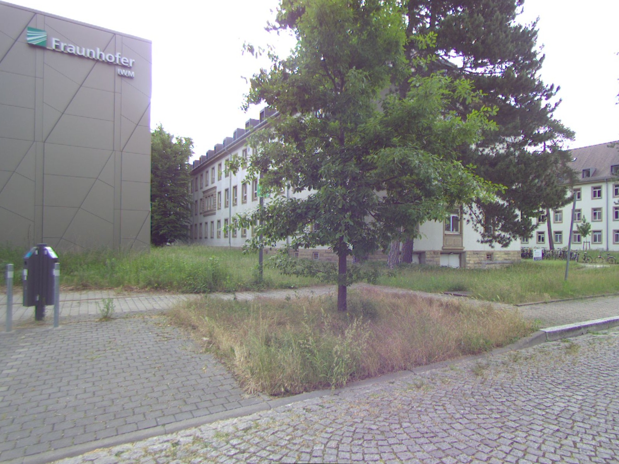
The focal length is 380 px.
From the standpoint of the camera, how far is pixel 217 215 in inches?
1900

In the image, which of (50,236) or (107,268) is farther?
(50,236)

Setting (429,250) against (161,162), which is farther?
(161,162)

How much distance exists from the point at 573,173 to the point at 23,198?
64.6m

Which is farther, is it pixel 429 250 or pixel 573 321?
pixel 429 250

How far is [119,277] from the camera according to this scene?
36.8 feet

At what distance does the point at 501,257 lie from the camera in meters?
30.3

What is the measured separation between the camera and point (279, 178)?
858cm

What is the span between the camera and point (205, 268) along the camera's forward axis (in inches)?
442

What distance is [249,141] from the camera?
654 centimetres

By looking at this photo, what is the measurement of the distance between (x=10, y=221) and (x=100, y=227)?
2.98m

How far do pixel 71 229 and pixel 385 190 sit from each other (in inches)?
536

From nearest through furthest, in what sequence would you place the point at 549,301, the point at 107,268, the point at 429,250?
the point at 549,301
the point at 107,268
the point at 429,250

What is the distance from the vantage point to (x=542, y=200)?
654 inches

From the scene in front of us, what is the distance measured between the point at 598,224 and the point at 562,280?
64.2 m

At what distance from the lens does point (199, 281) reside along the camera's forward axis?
11.4 metres

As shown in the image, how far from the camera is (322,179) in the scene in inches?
238

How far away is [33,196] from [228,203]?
97.2 feet

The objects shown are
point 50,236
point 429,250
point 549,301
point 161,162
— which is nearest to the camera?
point 549,301

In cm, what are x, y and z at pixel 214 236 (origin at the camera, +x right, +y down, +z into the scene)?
(-1223, 51, 4928)

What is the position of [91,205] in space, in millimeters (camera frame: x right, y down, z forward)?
(-9091, -1045, 16087)

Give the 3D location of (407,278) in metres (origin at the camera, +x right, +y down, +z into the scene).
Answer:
(3.28, 1.49, 12.67)

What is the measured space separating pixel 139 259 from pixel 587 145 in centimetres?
8107
